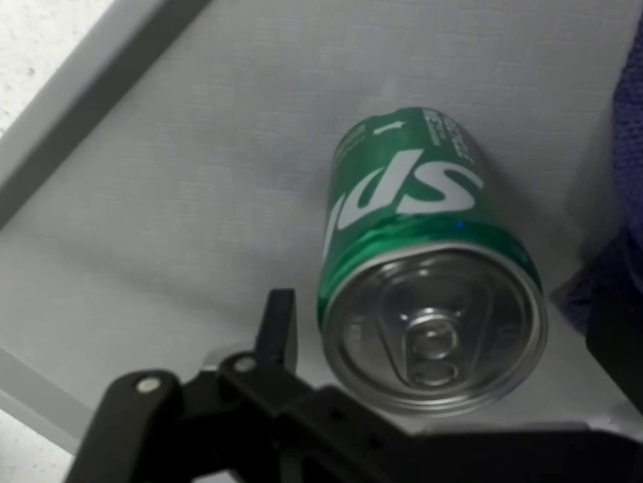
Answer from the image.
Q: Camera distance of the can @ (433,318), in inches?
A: 5.2 in
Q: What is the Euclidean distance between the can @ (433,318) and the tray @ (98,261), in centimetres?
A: 17.8 cm
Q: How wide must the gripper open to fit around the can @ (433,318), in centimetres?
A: 4.9 cm
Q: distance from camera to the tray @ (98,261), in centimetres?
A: 25.0 cm
